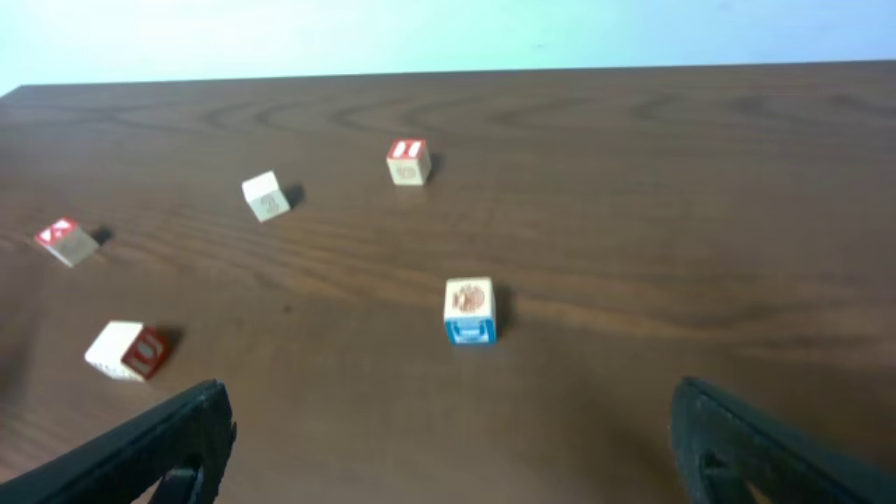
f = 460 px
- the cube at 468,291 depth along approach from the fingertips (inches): 7
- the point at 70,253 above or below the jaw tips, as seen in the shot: above
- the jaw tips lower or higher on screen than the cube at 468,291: lower
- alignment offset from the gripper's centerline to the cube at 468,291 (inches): right by 1; down by 3
